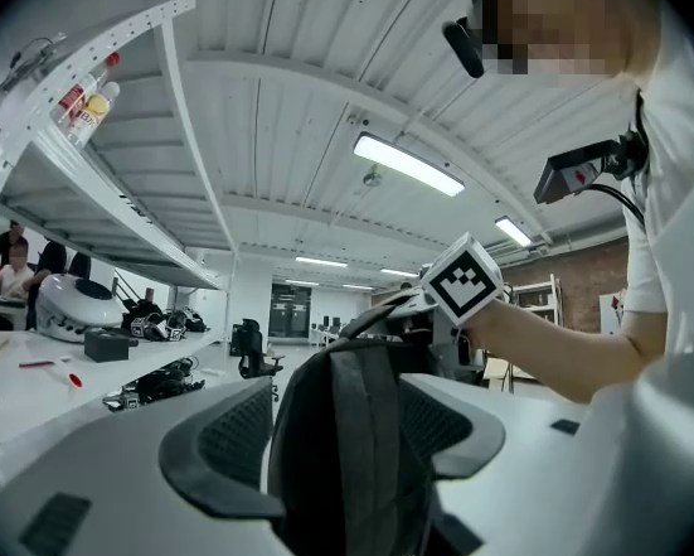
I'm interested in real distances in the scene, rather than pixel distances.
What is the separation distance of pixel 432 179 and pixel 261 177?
2054 millimetres

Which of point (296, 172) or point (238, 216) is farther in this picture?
point (238, 216)

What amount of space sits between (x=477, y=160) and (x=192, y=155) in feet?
7.719

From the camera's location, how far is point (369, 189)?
8.267 feet

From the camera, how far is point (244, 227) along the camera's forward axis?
363.4 cm

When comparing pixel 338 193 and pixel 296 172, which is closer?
pixel 296 172

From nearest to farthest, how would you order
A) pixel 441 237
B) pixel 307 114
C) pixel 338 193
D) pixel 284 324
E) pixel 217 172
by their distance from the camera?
pixel 307 114, pixel 217 172, pixel 338 193, pixel 441 237, pixel 284 324

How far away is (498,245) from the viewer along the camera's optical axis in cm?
363.9

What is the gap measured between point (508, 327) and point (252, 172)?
9.059 feet

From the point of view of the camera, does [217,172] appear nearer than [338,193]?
Yes

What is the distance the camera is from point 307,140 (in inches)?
66.98

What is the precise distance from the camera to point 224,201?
2421 mm

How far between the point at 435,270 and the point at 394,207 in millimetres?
3012

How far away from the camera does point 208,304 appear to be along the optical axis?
4.702 metres

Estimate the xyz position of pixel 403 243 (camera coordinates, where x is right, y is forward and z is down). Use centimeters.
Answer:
(126.7, 415.6, -76.6)

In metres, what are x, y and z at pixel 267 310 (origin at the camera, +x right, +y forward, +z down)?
(-2.299, 5.186, 0.942)

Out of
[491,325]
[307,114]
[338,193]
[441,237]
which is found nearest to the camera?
[491,325]

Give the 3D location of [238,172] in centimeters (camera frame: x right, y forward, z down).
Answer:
(-137.0, 206.7, -137.8)

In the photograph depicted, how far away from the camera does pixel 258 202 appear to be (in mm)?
2656

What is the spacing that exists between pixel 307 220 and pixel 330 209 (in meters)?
0.411

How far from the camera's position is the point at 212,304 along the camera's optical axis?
4.755 metres

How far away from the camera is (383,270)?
5181 mm

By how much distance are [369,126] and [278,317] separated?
5.124 metres
